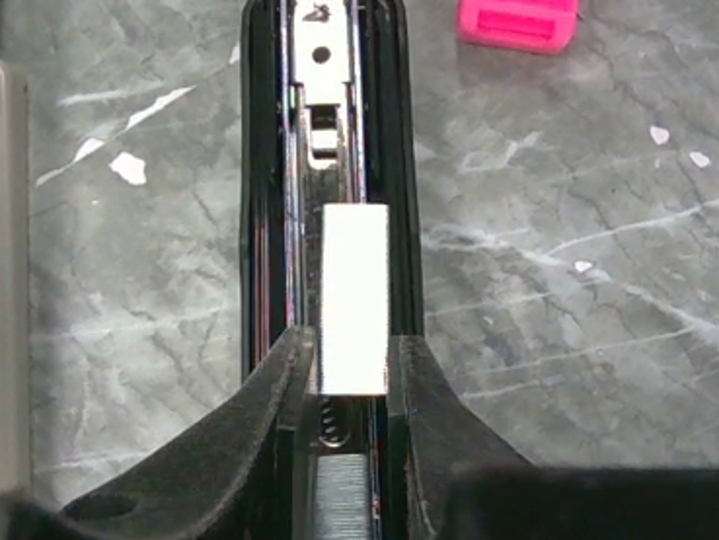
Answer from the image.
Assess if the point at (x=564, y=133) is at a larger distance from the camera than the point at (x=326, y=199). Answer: yes
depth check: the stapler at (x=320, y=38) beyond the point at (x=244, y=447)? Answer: yes
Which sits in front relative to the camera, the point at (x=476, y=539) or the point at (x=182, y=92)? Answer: The point at (x=476, y=539), by the look of it.
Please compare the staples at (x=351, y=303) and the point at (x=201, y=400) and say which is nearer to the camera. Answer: The staples at (x=351, y=303), by the look of it.
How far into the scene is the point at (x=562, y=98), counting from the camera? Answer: The depth is 192 mm.
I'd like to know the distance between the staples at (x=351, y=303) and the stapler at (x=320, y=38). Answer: The distance is about 56 mm.
